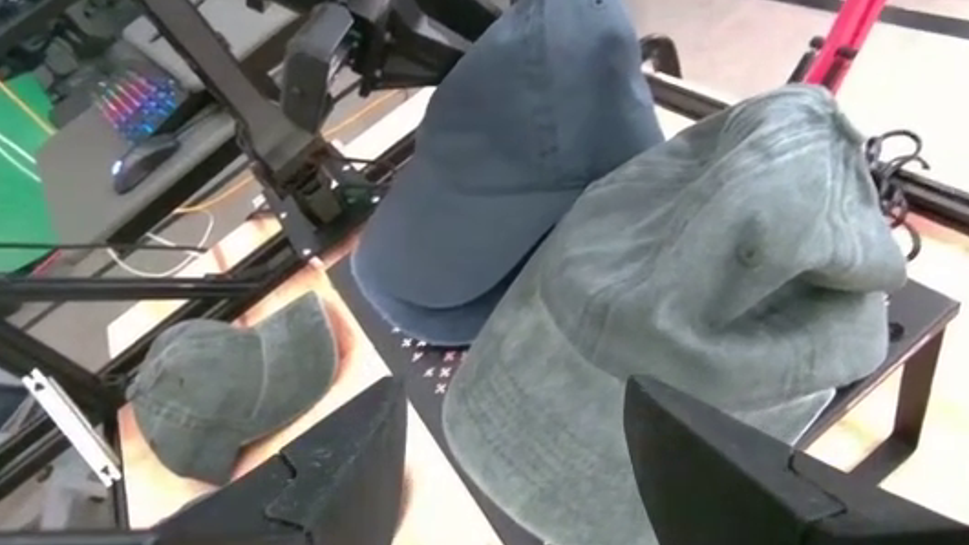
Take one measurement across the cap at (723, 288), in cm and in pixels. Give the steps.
Physical size ≈ 19.2 cm
Endpoints: (482, 489), (866, 171)
Apparent size = √((866 - 482)² + (489 - 171)²) = 499 px
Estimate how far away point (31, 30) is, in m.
3.184
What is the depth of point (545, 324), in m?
0.274
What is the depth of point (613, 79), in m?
0.311
